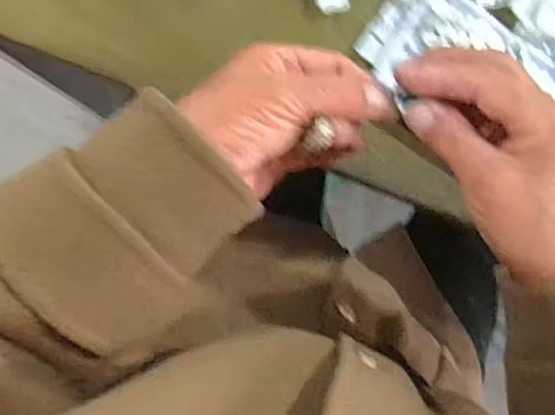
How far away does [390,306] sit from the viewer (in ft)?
1.359

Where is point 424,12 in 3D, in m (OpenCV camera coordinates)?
(0.107, -0.136, 0.386)

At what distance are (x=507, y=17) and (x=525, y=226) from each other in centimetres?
20.8

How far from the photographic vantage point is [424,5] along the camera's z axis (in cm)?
38.8

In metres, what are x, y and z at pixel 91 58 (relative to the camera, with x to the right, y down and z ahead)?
(-0.118, -0.098, 0.406)

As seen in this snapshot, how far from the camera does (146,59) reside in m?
0.407

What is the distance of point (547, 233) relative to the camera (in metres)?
0.250

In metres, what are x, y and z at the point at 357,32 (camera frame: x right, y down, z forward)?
(0.060, -0.121, 0.391)

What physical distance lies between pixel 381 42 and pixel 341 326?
203 millimetres

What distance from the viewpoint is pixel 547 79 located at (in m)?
0.380

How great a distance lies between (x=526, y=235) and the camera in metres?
0.251

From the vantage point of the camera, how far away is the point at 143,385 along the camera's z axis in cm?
24.2

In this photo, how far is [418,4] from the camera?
0.388 meters

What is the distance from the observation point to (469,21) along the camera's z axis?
383mm
